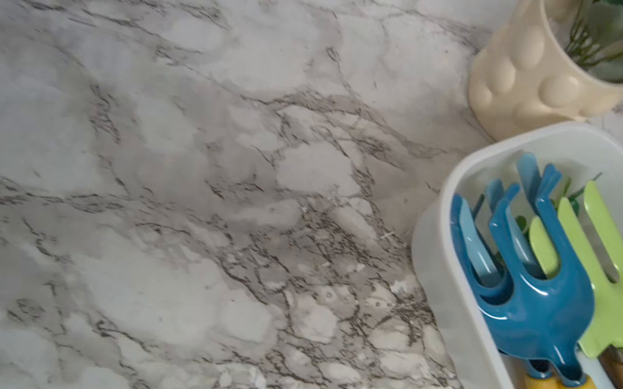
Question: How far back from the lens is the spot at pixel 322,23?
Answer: 28.1 centimetres

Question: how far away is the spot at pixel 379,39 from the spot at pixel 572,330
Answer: 24.1 centimetres

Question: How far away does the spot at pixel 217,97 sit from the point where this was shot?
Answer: 24.4 centimetres

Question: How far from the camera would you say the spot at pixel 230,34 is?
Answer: 26.3 centimetres

